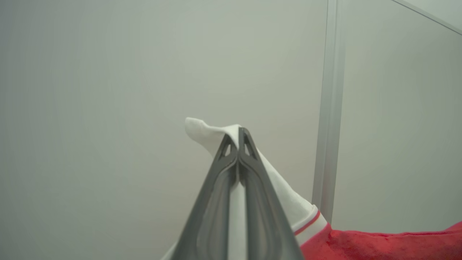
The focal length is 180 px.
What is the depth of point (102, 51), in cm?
30.9
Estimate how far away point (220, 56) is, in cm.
36.2
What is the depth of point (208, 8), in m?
0.35
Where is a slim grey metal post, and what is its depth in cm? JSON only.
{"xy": [330, 108], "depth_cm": 43.1}
